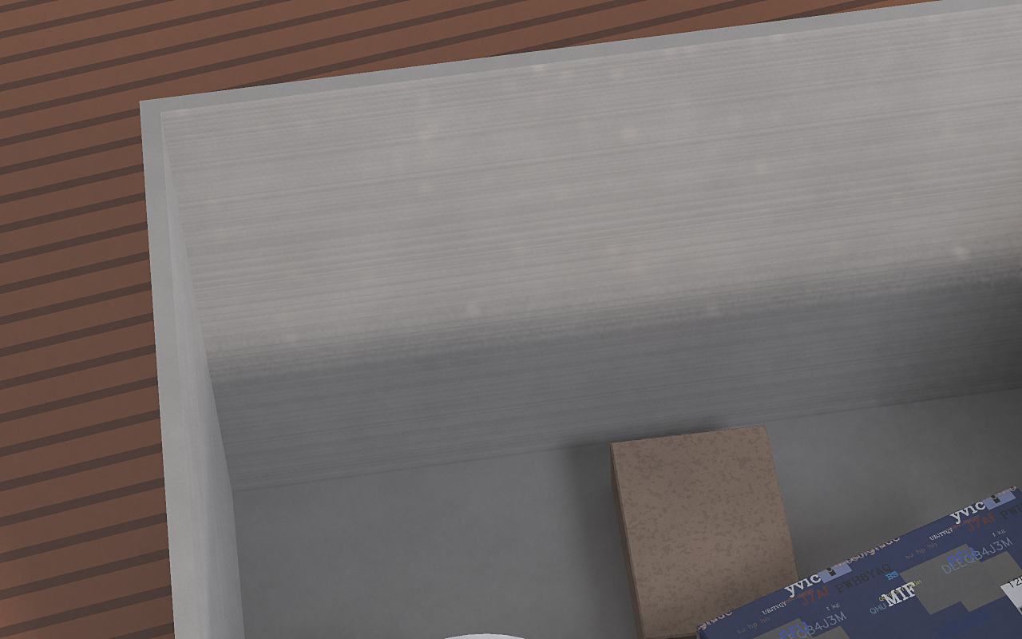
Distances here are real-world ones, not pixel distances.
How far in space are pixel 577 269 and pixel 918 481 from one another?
17.5cm

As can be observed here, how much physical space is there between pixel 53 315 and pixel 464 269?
0.796 feet

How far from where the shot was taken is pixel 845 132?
42.90 inches

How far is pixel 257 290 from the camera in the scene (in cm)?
111.0

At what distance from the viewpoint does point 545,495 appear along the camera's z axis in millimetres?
1187

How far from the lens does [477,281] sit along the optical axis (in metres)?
1.122

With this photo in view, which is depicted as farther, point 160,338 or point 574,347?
point 574,347

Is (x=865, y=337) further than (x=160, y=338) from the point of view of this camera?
Yes

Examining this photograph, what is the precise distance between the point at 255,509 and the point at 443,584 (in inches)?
3.49

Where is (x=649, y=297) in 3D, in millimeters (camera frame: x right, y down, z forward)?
(55, -9, 1142)

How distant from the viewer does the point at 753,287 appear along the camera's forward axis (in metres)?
1.146

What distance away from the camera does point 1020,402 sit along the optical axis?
1.209 meters

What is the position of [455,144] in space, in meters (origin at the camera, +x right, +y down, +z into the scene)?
(-0.021, -0.065, 1.067)

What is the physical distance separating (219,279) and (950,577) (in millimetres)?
297

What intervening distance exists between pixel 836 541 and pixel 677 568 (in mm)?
79

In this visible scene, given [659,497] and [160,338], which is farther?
[659,497]

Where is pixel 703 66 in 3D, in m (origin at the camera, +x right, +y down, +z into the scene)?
(0.071, -0.093, 1.055)

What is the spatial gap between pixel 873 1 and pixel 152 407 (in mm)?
410

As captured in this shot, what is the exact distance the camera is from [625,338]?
1.158 m

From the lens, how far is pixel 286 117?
1046 mm

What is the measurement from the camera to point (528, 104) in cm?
105.7
